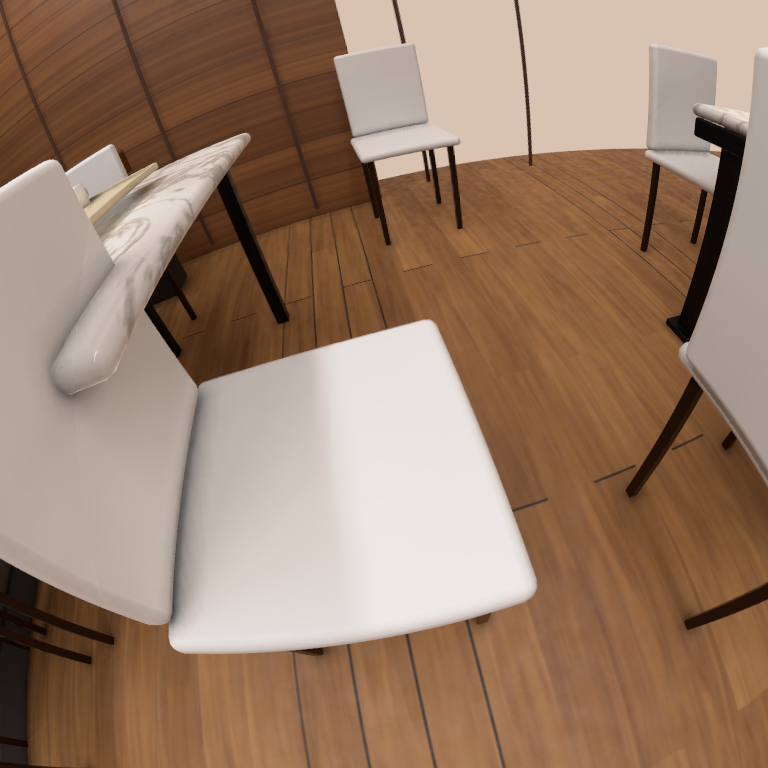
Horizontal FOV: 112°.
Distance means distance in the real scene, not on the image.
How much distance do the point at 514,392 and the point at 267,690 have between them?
100.3cm

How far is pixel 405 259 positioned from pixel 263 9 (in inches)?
62.05

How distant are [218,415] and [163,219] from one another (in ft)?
1.07

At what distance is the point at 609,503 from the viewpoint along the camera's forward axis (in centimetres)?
80.5

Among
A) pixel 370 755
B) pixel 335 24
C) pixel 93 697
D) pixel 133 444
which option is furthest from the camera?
pixel 335 24

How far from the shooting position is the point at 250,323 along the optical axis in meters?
1.59

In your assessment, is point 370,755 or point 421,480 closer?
point 421,480

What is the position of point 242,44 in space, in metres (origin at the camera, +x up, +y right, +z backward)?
(1.757, -0.732, -1.409)

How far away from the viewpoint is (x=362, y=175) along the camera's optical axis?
2.10 meters

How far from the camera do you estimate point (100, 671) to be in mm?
688

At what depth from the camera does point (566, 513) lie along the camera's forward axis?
81.9 centimetres

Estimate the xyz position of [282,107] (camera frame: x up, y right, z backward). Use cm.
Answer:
(149.8, -55.0, -172.1)

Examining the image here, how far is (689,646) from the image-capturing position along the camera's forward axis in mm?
526

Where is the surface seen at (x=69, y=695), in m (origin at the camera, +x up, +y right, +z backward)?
(-0.915, -0.924, -0.624)

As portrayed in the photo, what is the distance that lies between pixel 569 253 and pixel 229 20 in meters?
2.06

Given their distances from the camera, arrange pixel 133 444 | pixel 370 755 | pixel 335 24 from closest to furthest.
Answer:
pixel 133 444
pixel 370 755
pixel 335 24

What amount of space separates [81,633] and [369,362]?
1.02 meters

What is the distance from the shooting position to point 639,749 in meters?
0.41

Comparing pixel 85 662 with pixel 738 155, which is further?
pixel 85 662

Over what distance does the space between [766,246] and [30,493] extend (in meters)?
0.75

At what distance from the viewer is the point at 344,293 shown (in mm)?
1585

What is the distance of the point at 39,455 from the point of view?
254mm

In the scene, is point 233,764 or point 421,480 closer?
point 421,480
